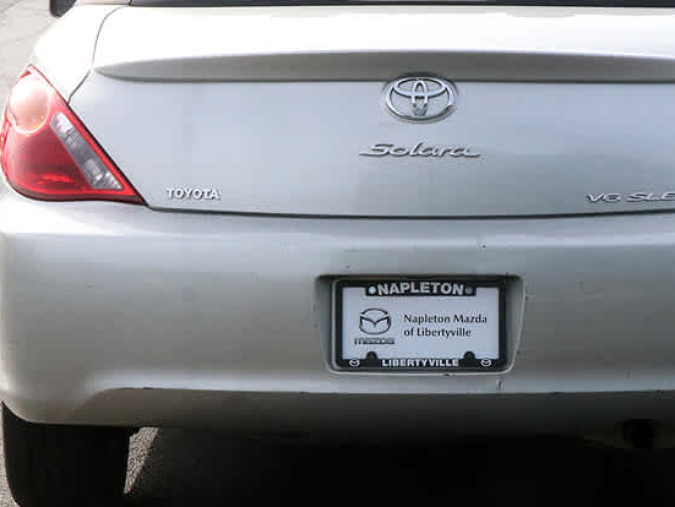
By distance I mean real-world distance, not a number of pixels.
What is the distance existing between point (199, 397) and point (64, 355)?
0.93 ft

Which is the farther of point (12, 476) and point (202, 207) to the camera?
point (12, 476)

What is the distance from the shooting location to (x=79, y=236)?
3589 millimetres

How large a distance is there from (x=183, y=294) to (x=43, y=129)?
1.60 feet

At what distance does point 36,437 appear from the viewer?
13.5 ft

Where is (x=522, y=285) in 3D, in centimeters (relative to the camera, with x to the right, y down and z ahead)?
(35, 6, 348)

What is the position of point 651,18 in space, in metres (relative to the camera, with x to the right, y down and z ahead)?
(0.66, -0.50, 3.82)

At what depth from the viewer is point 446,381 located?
3.54m

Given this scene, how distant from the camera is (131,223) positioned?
11.8 ft

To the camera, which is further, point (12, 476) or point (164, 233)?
point (12, 476)

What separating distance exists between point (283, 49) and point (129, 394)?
75 cm

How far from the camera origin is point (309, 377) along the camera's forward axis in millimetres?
3536

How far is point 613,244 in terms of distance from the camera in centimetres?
347

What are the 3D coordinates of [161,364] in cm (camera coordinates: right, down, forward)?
(-34, 22, 359)

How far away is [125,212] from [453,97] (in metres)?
0.68

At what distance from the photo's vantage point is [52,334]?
364 cm

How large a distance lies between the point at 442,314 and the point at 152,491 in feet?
4.22

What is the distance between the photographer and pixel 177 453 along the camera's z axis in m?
4.86

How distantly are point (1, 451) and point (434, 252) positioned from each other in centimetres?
184

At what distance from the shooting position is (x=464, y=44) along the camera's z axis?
3.61 metres
